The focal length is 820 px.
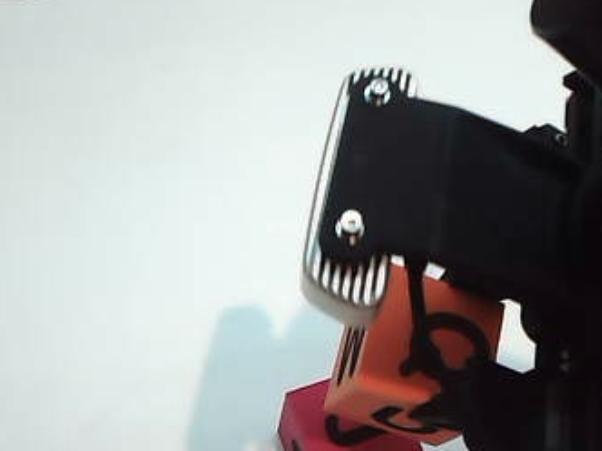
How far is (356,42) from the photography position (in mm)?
593

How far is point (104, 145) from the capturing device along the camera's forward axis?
52.3 centimetres

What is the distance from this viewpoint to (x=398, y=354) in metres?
0.298

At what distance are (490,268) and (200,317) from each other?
0.855ft

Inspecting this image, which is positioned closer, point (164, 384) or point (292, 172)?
point (164, 384)

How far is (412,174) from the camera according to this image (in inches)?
9.17

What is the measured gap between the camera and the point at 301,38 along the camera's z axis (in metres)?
0.590

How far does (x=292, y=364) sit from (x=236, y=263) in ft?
0.234

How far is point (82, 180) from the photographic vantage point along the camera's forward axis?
50.8 cm

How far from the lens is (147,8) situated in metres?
0.592

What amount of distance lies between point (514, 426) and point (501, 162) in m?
0.081

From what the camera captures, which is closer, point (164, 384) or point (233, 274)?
point (164, 384)

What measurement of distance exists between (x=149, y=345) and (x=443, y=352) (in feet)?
0.682

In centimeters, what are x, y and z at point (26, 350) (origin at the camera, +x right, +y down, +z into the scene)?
(-14.2, 6.5, 44.7)

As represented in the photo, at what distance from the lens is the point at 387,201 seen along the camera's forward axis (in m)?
0.229

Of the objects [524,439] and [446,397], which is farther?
[446,397]

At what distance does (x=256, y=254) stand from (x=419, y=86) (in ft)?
0.598

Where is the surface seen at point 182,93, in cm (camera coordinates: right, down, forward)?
(-7.9, -8.8, 55.2)

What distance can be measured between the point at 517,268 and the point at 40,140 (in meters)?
0.369

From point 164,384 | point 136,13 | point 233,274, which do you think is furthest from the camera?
point 136,13

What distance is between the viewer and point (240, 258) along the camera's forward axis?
1.597 ft

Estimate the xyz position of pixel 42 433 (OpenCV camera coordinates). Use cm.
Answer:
(-12.7, 10.3, 42.4)

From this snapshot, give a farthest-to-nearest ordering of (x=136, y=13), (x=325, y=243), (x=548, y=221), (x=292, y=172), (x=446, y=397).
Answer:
(x=136, y=13), (x=292, y=172), (x=446, y=397), (x=548, y=221), (x=325, y=243)
